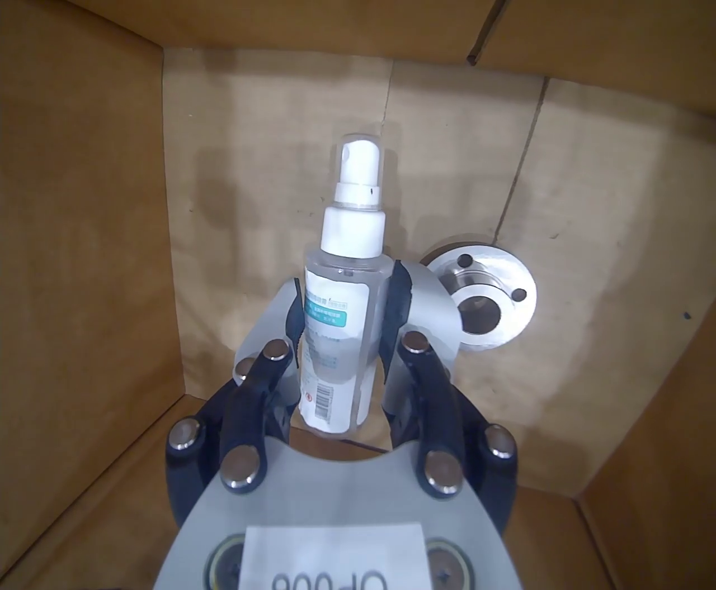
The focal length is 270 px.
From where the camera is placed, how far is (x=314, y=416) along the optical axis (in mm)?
122

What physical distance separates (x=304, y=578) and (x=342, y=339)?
0.071 meters

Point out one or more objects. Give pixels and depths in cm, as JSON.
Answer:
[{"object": "spray bottle", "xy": [352, 223], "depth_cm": 9.7}]

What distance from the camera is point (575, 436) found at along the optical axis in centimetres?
14.4

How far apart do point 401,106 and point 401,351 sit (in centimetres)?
10.0

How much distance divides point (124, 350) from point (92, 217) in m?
0.075

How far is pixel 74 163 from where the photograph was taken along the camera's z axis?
0.339 feet

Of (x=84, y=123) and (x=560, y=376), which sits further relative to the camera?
(x=560, y=376)

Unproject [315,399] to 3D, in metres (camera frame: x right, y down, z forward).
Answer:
(-0.015, 0.051, 0.119)

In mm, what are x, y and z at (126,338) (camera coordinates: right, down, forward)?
(-125, 30, 147)

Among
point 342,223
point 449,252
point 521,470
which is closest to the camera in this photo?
point 342,223

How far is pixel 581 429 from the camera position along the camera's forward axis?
0.142 metres

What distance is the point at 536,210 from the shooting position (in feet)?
0.371

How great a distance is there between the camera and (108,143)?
115 millimetres

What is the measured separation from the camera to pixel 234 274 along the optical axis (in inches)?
6.04

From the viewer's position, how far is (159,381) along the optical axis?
0.173m

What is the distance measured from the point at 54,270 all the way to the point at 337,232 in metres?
0.120

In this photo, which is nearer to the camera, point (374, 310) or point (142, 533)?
point (374, 310)
